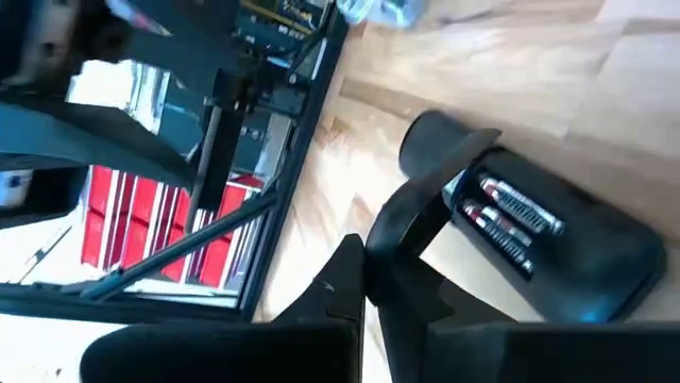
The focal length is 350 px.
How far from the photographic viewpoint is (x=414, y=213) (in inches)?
3.51

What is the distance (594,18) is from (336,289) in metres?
0.120

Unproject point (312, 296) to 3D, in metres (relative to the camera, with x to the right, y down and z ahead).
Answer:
(-0.005, 0.020, 0.066)

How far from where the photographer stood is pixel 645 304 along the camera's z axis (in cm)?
8.6

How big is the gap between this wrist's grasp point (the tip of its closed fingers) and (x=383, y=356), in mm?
92

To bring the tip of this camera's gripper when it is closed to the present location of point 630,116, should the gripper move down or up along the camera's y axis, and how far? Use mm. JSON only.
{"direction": "up", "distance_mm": 40}

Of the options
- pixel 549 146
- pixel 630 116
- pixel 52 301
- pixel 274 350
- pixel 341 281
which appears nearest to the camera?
pixel 274 350

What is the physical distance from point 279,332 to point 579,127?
0.115 meters

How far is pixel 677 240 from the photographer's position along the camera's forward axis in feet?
0.265

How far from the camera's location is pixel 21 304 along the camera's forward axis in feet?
1.483

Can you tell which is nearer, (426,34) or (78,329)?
(426,34)

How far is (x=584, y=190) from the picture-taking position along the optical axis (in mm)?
103

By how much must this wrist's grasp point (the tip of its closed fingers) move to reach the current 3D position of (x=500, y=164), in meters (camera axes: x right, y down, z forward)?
(0.050, -0.029, 0.018)

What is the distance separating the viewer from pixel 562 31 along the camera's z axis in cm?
12.0

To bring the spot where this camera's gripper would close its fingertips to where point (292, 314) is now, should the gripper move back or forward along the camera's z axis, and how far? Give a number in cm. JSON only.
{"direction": "back", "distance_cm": 5.1}

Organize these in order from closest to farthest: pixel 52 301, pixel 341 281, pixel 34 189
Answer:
pixel 341 281
pixel 34 189
pixel 52 301

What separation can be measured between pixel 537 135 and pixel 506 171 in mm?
16

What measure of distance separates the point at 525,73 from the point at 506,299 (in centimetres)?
8.4

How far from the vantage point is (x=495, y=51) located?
0.148 metres

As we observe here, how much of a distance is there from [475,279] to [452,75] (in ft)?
0.331

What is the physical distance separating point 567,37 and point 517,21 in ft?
0.091

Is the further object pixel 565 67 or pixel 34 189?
pixel 34 189

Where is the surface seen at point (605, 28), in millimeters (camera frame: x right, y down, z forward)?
(84, -51, 107)

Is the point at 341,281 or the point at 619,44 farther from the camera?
the point at 619,44

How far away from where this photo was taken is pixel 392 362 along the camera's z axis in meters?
0.081

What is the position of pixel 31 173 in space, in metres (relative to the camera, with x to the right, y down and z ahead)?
(-0.154, -0.009, 0.172)

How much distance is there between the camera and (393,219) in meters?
0.090
